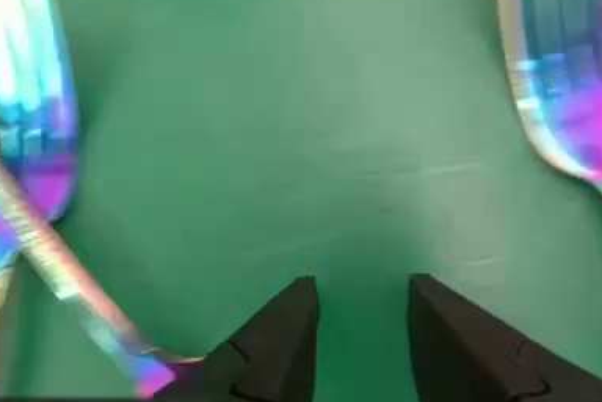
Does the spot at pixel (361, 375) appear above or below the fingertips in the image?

The spot at pixel (361, 375) appears below the fingertips in the image.

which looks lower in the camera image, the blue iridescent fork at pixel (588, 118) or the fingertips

In the camera image, the fingertips appear lower than the blue iridescent fork at pixel (588, 118).

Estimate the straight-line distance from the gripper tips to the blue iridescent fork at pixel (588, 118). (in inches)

My estimate: 2.5in.

